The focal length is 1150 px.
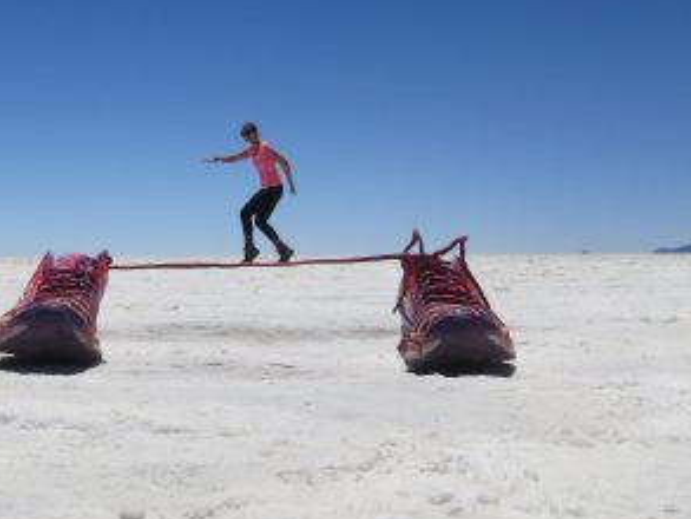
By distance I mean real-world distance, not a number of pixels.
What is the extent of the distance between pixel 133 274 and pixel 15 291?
1.60 meters

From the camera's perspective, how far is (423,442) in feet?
12.1

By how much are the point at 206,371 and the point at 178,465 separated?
60.2 inches

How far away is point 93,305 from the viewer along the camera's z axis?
207 inches

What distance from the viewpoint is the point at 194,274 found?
10.7 m

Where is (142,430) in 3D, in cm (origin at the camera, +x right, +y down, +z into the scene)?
(-65, 55, 361)

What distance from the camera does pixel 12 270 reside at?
13576mm

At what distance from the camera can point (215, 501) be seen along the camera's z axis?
2.97m

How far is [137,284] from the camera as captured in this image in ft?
30.4

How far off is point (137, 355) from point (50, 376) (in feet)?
2.30

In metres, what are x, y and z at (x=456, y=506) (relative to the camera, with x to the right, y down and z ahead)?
(0.27, 0.62, 2.96)

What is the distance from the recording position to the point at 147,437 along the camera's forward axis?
3.54m

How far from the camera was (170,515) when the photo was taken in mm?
2849

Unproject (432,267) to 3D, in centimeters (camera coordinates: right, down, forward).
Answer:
(41, 4, 565)

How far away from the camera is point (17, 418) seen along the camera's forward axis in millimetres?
3683
